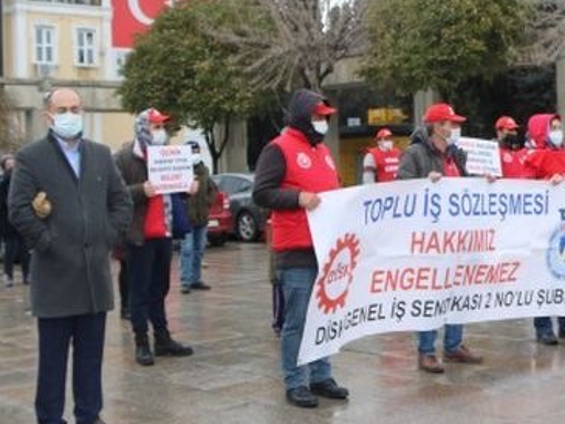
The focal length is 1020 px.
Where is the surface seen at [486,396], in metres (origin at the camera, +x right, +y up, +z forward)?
(1.30, -1.17, 6.45)

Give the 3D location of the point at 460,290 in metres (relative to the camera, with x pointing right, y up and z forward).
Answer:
(1.30, -0.57, 7.42)

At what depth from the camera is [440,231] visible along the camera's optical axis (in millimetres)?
7243

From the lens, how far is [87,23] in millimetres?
48310

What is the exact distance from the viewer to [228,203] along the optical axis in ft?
68.0

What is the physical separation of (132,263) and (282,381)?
1.69 meters

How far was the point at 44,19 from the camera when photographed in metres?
46.8

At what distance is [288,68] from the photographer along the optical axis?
26.7m

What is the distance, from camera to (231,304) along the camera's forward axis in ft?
38.0

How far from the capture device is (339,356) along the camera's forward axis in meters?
8.02

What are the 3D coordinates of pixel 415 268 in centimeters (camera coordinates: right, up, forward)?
(93, -39, 711)

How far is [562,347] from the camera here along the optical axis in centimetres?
801

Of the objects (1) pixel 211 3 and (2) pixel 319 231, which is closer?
(2) pixel 319 231

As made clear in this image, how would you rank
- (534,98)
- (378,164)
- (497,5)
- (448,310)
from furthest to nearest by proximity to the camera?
(534,98)
(497,5)
(378,164)
(448,310)

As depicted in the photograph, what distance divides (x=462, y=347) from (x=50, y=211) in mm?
3569

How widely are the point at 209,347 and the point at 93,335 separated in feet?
10.2

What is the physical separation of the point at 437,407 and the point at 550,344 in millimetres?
2247

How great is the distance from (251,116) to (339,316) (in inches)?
1035

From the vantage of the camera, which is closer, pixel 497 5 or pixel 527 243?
pixel 527 243

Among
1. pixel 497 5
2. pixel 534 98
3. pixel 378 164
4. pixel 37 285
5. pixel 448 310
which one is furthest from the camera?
pixel 534 98

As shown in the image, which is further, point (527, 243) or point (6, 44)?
point (6, 44)

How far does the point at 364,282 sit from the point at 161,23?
25577 millimetres

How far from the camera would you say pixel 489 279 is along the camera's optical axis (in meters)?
7.65
